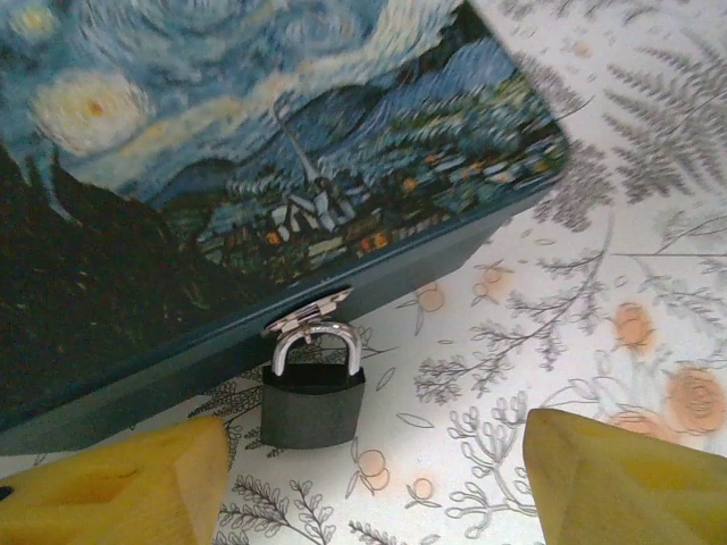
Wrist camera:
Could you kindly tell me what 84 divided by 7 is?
It's 12.
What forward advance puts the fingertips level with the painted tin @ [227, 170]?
1.3 inches ahead.
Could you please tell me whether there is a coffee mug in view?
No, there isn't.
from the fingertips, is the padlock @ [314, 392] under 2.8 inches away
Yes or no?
yes
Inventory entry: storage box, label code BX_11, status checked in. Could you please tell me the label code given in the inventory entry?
The label code is BX_11.
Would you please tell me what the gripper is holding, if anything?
The gripper doesn't appear to be holding anything.
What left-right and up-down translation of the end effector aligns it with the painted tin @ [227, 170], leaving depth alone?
Slide 1.3 inches left and 1.9 inches up.
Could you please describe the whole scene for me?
A dark blue-green box with a swirling night-sky painting on its lid sits on a pale surface printed with leaves and peach-coloured flowers. A black padlock with a silver shackle hangs from the latch at the front of the box. Two yellow gripper fingers reach in from the bottom of the view.
